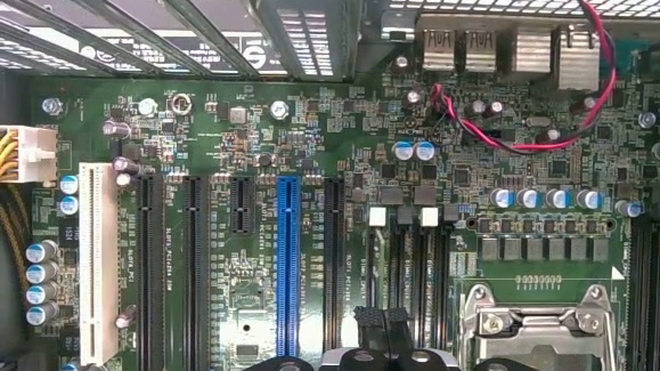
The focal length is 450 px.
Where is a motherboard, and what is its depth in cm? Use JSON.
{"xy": [252, 212], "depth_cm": 20.1}
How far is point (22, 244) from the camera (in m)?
0.198
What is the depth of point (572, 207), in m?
0.211
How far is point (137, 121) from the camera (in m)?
0.201
